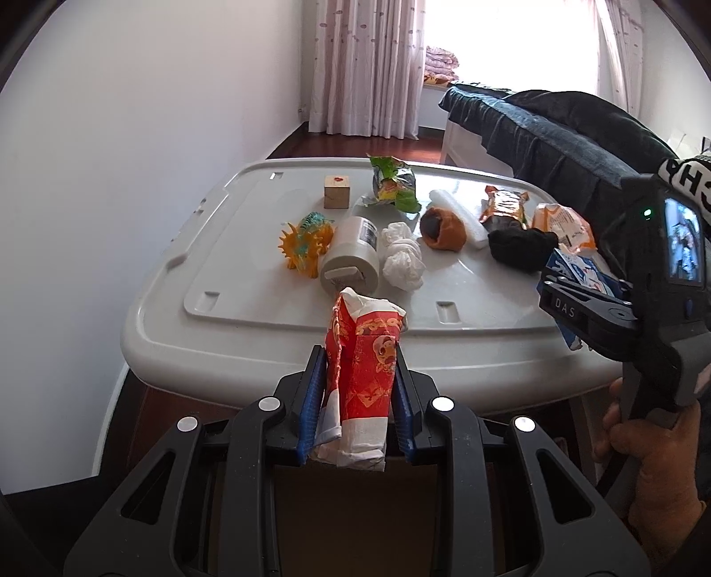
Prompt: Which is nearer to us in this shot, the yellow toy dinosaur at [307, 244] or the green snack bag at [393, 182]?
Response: The yellow toy dinosaur is nearer the lens.

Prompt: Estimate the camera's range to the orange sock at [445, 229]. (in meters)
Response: Somewhere near 0.284 m.

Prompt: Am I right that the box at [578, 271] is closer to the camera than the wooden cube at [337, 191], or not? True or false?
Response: true

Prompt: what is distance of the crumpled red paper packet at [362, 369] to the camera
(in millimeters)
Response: Around 96 mm.

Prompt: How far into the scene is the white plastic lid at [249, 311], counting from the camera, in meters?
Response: The white plastic lid at [249, 311] sits about 0.226 m away.

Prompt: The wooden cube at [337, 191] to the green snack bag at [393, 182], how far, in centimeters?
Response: I'd say 7.5 cm.

